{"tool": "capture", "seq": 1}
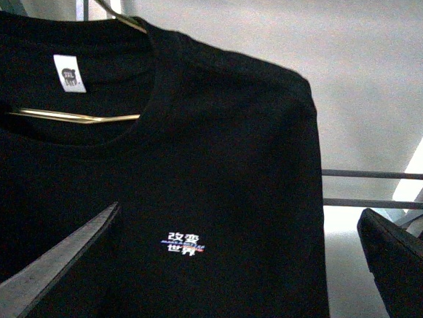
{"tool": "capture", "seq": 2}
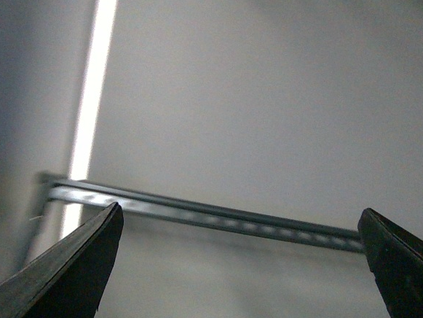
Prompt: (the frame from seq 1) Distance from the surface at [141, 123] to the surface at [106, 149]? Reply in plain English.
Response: As the crow flies, the surface at [106, 149] to the surface at [141, 123] is 4.0 centimetres.

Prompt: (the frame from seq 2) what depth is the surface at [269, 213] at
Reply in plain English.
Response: The distance between the lens and the surface at [269, 213] is 83.8 centimetres.

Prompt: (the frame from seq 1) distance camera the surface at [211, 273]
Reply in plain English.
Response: The distance from the camera to the surface at [211, 273] is 28.4 centimetres.

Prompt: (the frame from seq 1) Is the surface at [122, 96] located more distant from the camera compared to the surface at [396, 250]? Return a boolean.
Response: True

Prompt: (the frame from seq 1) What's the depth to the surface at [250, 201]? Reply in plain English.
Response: The camera sees the surface at [250, 201] at a depth of 25.7 centimetres.

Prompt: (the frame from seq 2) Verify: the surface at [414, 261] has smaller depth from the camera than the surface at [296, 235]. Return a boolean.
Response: True

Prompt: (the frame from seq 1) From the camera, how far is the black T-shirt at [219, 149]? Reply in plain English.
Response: The estimated depth of the black T-shirt at [219, 149] from the camera is 23.6 centimetres.

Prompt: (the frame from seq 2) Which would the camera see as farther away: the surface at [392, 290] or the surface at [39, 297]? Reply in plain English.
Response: Checking the surface at [392, 290] against the surface at [39, 297], the farther from the camera turns out to be the surface at [392, 290].

